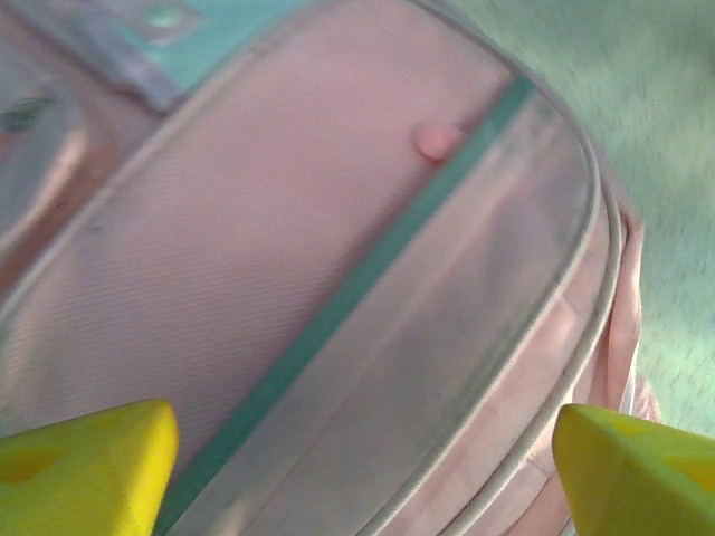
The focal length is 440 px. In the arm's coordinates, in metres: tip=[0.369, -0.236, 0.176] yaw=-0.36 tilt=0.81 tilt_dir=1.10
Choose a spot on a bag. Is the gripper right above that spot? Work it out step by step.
Bag: pixel (355, 246)
Where the gripper would land: (347, 422)
Offset right in the image ≈ 0.003 m
Offset up in the image ≈ 0.061 m
Image right, in the arm's axes = (cos(yaw), sin(yaw)) = (cos(-0.36), sin(-0.36)) = (0.936, -0.352)
Image up, in the arm's axes = (-sin(yaw), cos(yaw)) = (0.352, 0.936)
Move = offset right × image right + offset up × image up = 0.003 × (0.936, -0.352) + 0.061 × (0.352, 0.936) = (0.024, 0.056) m
Goal = tip + move = (0.369, -0.236) + (0.024, 0.056) = (0.393, -0.180) m
Length of the move = √(0.024² + 0.056²) = 0.061 m
Lined up (within 0.02 m)? 0.061 ≥ 0.02, so no
